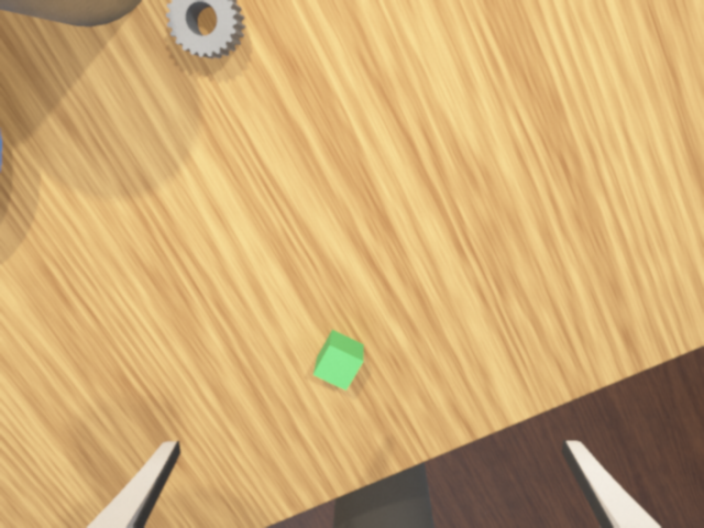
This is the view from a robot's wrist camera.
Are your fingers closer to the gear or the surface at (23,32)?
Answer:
gear
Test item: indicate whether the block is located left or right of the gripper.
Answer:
left
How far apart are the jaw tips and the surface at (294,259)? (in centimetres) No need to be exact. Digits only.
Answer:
14
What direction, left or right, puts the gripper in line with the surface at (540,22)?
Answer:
right
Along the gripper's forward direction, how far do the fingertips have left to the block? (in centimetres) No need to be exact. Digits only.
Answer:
12
